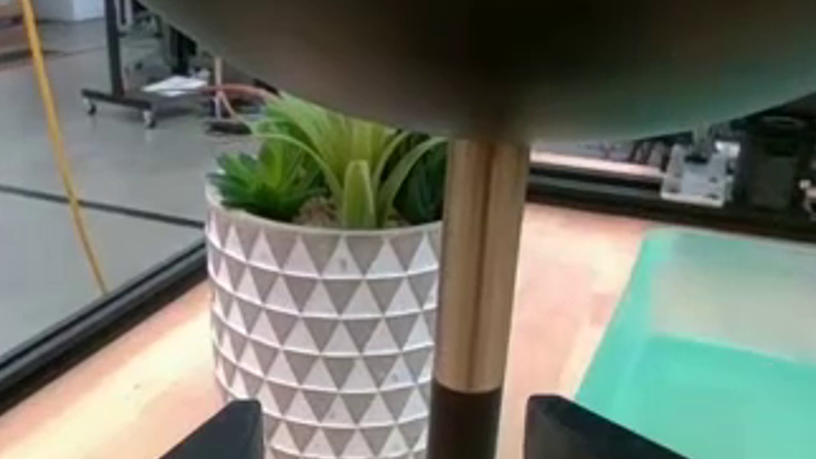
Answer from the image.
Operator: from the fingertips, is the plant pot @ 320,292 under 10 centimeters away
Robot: No.
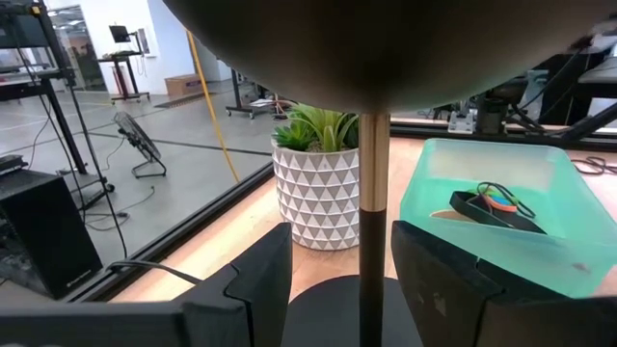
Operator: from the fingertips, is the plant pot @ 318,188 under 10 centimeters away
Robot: No.
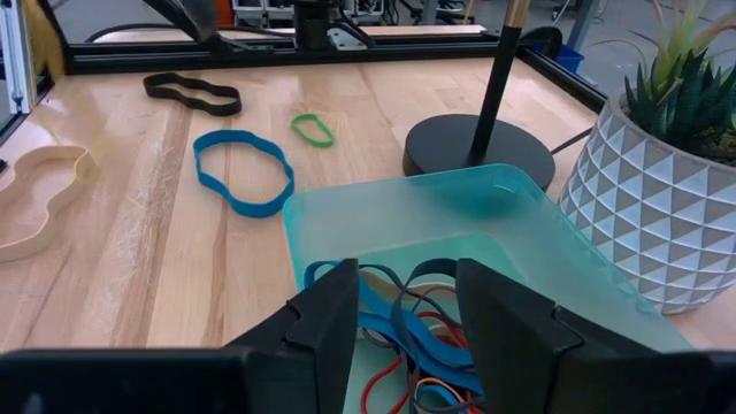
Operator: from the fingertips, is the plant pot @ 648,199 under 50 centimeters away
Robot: Yes.
